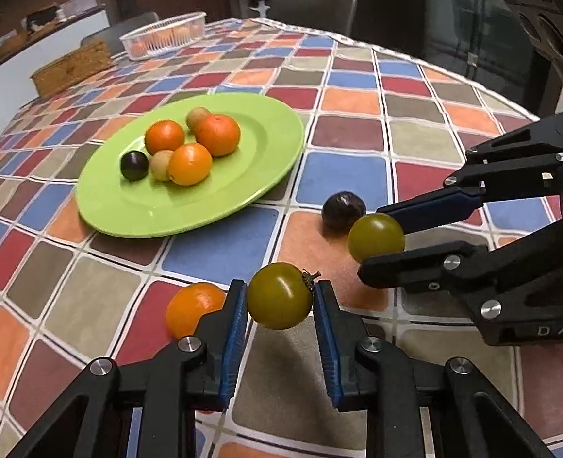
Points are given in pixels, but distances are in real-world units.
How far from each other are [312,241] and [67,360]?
0.180 metres

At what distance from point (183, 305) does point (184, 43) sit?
2.500ft

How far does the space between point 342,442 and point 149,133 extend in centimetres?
27.1

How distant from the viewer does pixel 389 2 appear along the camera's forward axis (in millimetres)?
1724

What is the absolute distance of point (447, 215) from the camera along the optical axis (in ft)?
0.436

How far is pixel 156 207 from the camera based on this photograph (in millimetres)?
218

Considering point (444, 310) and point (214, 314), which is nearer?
point (214, 314)

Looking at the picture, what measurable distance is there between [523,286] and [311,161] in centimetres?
19.7

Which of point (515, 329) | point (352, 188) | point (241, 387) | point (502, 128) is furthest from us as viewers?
point (502, 128)

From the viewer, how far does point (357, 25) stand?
173.9 cm

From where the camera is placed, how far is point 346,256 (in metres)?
0.179

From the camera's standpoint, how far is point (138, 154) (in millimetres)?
239

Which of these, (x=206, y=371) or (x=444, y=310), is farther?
(x=444, y=310)

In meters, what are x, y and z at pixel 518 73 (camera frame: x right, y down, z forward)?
(0.981, -0.622, 0.810)

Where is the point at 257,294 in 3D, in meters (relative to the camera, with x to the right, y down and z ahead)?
(-0.009, 0.025, 0.114)

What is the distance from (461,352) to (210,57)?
62.6 centimetres

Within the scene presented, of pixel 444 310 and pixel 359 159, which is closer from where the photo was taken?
pixel 444 310

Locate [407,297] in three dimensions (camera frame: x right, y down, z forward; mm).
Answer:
(71, 39, 155)

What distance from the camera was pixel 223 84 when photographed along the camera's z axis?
394 millimetres

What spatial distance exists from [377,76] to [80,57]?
0.792 metres

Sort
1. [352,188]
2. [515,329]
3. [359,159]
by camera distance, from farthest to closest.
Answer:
[359,159] > [352,188] > [515,329]

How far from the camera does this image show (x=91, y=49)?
0.608 meters

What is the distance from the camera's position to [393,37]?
6.468ft
